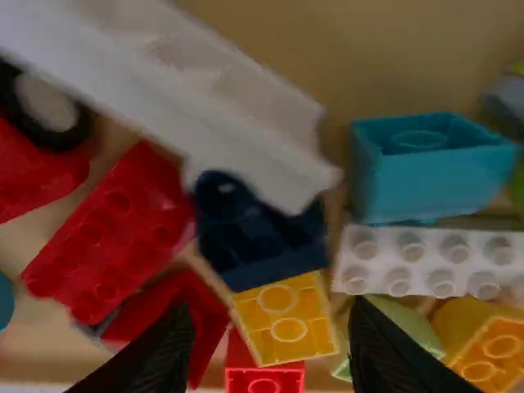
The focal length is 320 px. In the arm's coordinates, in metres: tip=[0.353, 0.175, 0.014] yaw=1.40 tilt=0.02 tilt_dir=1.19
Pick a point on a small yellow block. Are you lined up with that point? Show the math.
Small yellow block: pixel (282, 316)
Where the gripper would land: (269, 287)
Offset right in the picture ~ 0.005 m
Offset up in the picture ~ -0.014 m
Picture right, in the arm's axes = (cos(yaw), sin(yaw)) = (cos(1.40), sin(1.40)) = (0.170, 0.985)
Picture up, in the arm's axes = (-sin(yaw), cos(yaw)) = (-0.985, 0.170)
Move = offset right * picture right + offset up * picture up = 0.005 * (0.170, 0.985) + (-0.014) * (-0.985, 0.170) = (0.015, 0.003) m
Goal = tip + move = (0.353, 0.175) + (0.015, 0.003) = (0.368, 0.178) m
Distance to move = sqrt(0.015**2 + 0.003**2) = 0.015 m
Lined up (within 0.02 m)? 0.015 < 0.02, so yes
